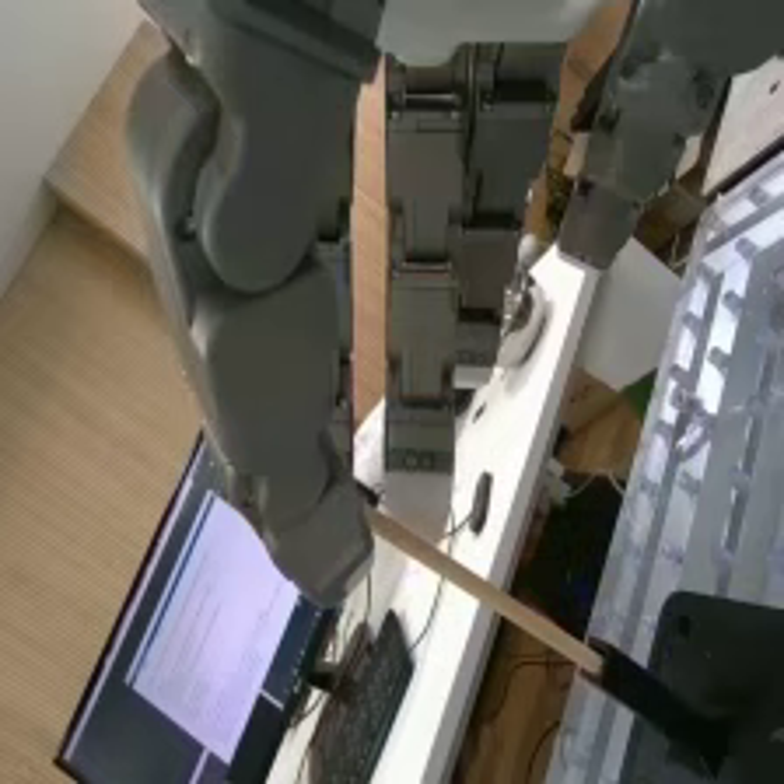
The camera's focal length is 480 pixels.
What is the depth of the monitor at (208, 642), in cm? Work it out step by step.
True size ≈ 31.9 cm
Edge pixels: (127, 606), (303, 684)
Apparent size = √((303 - 127)² + (684 - 606)²) = 193 px
Depth = focal length · true size / apparent size = 480 · 31.9 / 193 = 79.3 cm
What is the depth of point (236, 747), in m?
0.789
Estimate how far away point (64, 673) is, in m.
2.132
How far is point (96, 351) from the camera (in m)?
2.489
